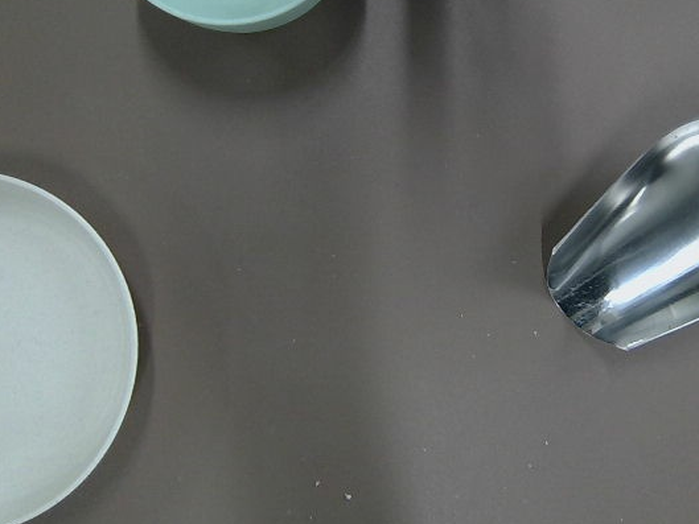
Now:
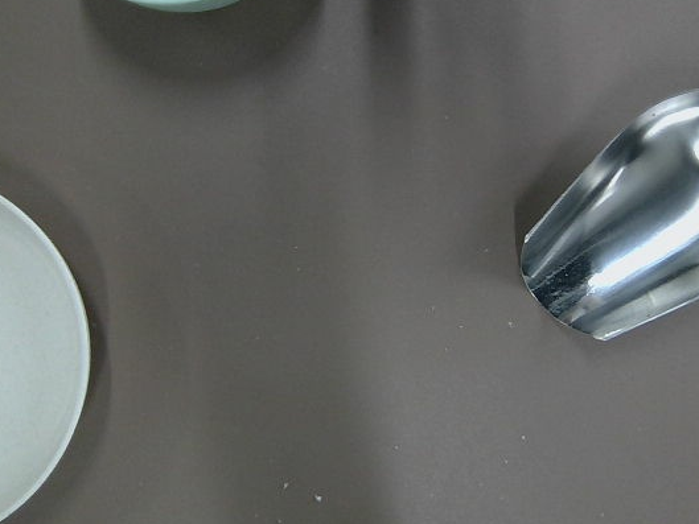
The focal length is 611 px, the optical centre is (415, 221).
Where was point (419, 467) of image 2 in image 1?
[446, 469]
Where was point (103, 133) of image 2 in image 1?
[155, 144]
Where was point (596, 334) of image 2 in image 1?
[619, 344]
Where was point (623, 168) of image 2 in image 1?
[645, 187]
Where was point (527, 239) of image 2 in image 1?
[554, 252]
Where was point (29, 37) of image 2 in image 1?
[89, 53]
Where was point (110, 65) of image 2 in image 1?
[163, 80]
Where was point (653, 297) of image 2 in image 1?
[673, 310]
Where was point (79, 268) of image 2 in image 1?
[129, 270]
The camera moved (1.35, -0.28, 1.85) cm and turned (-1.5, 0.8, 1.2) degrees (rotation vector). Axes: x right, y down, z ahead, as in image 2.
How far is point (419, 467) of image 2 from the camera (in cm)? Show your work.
Same point in image 1: (446, 469)
Lens distortion: small
Without the rotation = (446, 469) rotated by (1.5, -0.8, -1.2) degrees = (442, 450)
Shift in x = 442 - 419 = 23 px
Pixels from centre = 442 - 415 = 27 px
Depth = (focal length · move right - pixels from centre · move ahead) / shift = (611 · 1.35 - 27 · 1.85) / 23 = (824.85 - 49.95) / 23 = 774.9 / 23 = 33.7 cm
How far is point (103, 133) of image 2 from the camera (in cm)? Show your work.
Same point in image 1: (155, 144)
Lens distortion: small
Without the rotation = (155, 144) rotated by (1.5, -0.8, -1.2) degrees = (142, 133)
Shift in x = 142 - 103 = 39 px
Pixels from centre = 142 - 415 = -273 px
Depth = (focal length · move right - pixels from centre · move ahead) / shift = (611 · 1.35 - (-273) · 1.85) / 39 = (824.85 - (-505.05)) / 39 = 1329.9 / 39 = 34.1 cm
